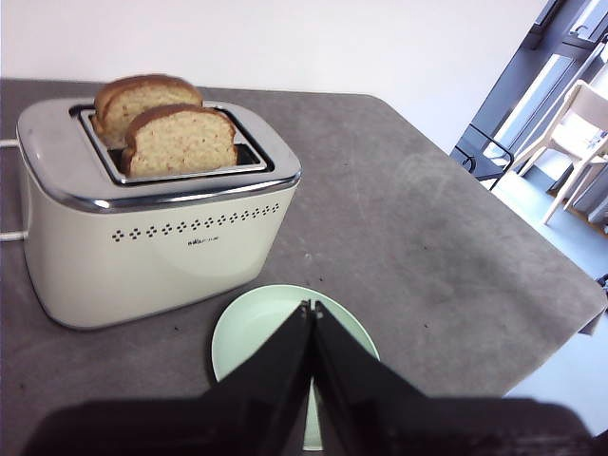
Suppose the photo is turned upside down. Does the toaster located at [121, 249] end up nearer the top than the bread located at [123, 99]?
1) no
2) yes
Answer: 2)
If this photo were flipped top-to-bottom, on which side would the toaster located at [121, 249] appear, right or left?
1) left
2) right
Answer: 1)
